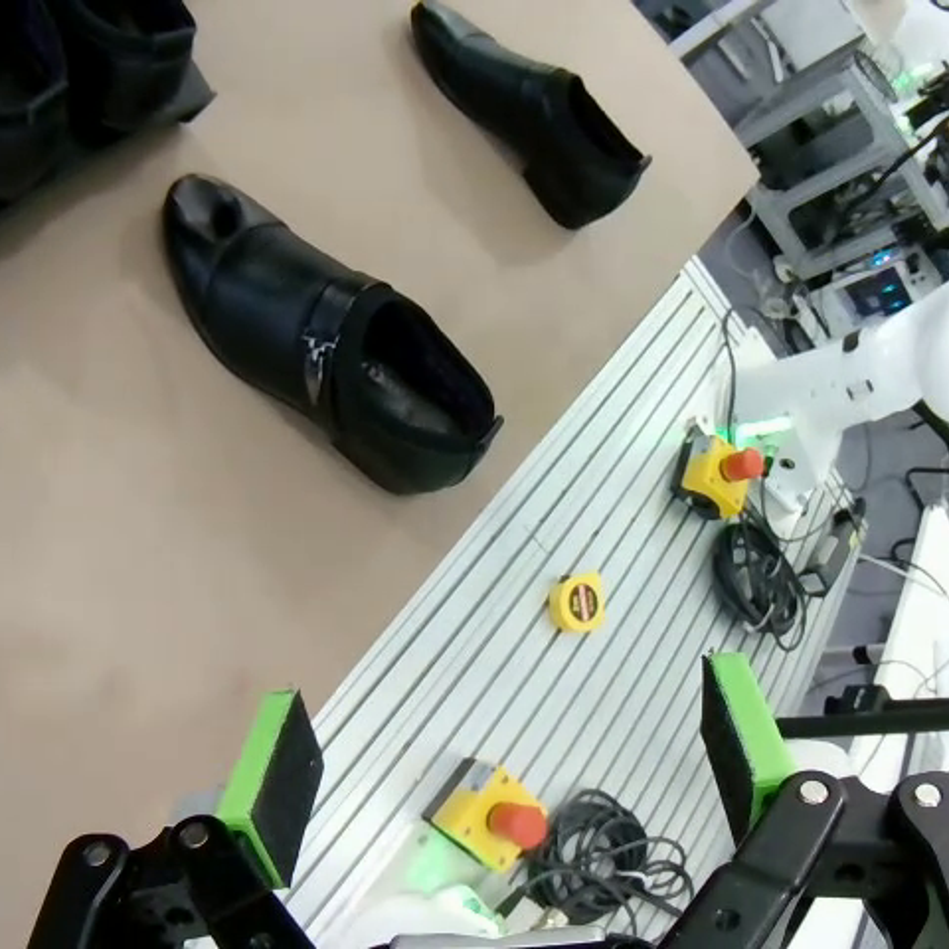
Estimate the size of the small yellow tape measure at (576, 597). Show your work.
Real size ≈ 5.6 cm
Edges: (576, 576), (576, 631)
Size in the image = 631 − 576 = 55 px
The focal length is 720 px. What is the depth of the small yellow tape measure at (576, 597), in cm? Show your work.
Depth = focal length × real size / size in the image = 720 × 5.6 / 55 = 73.3 cm
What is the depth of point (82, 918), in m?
0.078
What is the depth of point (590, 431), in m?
0.806
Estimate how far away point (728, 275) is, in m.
2.366
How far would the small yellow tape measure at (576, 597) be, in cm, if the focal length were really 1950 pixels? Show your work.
Depth = focal length × real size / size in the image = 1950 × 5.6 / 55 = 198.5 cm
